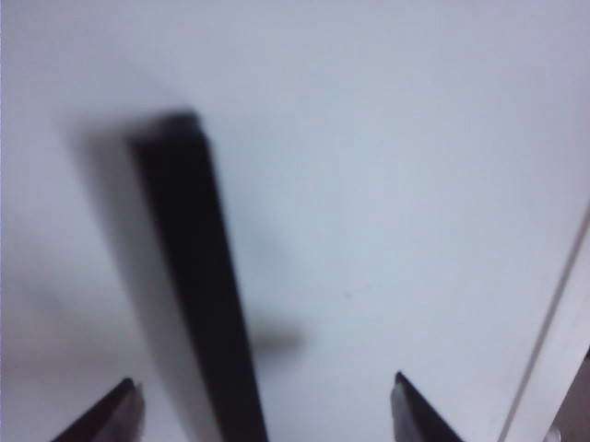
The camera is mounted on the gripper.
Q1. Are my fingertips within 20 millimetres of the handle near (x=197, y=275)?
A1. nope

